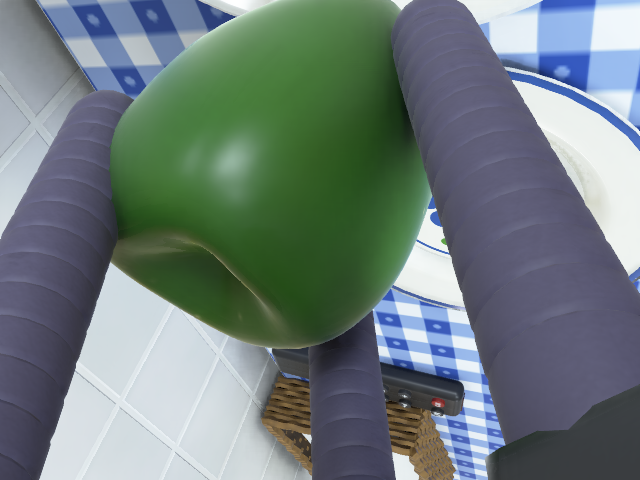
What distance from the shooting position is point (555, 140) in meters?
0.290

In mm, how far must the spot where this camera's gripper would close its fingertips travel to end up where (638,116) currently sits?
216

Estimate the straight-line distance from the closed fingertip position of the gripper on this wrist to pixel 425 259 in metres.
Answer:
0.287

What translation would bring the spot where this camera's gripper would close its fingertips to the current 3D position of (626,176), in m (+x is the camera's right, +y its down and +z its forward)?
(0.159, -0.009, 0.151)

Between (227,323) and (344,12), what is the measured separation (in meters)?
0.066

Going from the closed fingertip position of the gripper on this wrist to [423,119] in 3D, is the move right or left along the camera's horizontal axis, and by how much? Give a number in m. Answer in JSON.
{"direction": "right", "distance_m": 0.022}

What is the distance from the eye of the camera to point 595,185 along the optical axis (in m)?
0.306

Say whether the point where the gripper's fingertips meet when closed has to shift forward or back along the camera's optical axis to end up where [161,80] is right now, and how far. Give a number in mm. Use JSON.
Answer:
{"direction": "back", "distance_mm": 29}

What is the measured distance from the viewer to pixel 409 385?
1.859 feet

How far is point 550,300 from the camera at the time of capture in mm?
54

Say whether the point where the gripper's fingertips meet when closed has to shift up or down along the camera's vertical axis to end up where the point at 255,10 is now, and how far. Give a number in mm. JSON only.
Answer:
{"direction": "up", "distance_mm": 24}

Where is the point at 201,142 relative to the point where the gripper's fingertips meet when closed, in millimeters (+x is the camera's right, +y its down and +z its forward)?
(-13, 7, -45)

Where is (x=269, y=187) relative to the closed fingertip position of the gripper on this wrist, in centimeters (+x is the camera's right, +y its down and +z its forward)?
(-0.2, 1.4, -4.6)

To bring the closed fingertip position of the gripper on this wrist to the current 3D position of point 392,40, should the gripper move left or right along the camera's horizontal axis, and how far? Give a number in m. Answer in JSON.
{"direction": "right", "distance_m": 0.020}

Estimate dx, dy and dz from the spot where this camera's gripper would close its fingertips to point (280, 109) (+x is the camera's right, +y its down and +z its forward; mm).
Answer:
(0, 1, -43)

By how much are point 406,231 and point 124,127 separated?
0.183 feet

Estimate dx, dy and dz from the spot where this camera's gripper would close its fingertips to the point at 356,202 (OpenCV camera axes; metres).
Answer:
(0.013, 0.016, -0.040)

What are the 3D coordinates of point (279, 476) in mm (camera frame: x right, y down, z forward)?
(-53, 307, 756)

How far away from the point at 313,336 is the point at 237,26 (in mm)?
60

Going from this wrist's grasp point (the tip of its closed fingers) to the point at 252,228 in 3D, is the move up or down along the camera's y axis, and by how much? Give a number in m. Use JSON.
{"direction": "down", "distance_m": 0.021}
